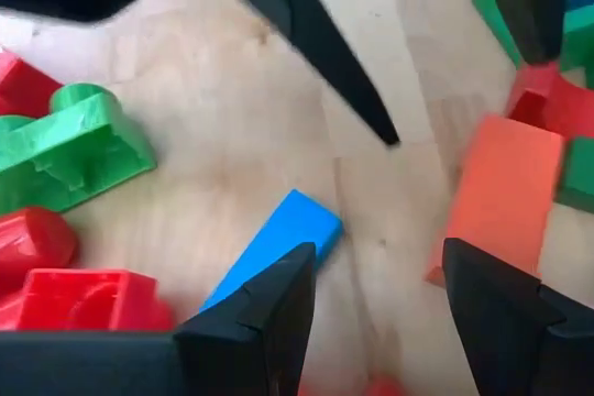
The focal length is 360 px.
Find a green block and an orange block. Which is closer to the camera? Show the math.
Green block: pixel (67, 154), depth ≈ 14.0 cm
Orange block: pixel (502, 202), depth ≈ 11.7 cm
Depths: 11.7 < 14.0
Closer: orange block
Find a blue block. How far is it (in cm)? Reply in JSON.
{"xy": [301, 223], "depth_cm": 13.2}
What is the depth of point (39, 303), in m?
0.108
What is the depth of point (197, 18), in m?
0.193
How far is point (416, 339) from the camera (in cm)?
12.9
